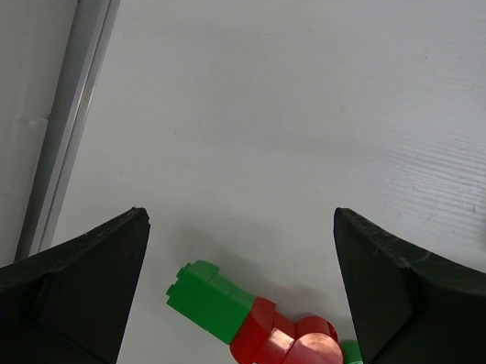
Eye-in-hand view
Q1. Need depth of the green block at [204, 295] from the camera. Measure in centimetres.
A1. The camera is 27.4 centimetres from the green block at [204, 295].

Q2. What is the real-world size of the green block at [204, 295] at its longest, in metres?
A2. Around 0.062 metres long.

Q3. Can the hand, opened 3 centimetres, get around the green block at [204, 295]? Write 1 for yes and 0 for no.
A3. 0

